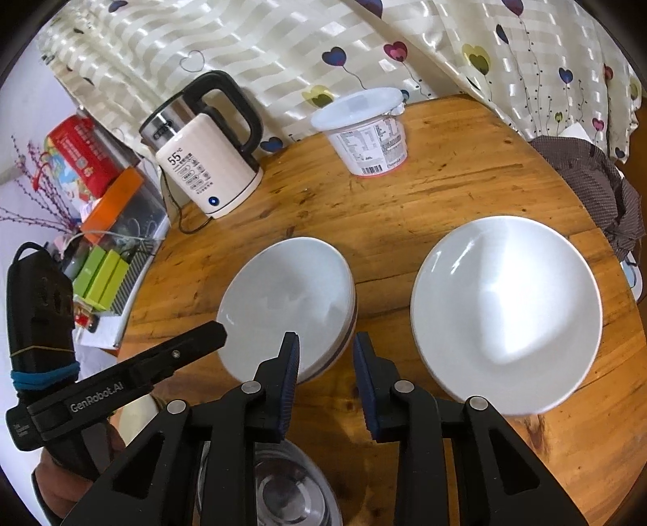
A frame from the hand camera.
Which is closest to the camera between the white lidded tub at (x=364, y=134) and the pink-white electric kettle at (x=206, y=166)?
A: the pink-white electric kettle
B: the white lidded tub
B
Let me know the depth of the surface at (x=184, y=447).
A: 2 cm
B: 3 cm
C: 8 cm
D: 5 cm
D
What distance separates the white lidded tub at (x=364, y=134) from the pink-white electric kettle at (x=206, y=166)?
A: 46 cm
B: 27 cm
B
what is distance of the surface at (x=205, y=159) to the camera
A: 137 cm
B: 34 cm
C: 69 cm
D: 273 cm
B
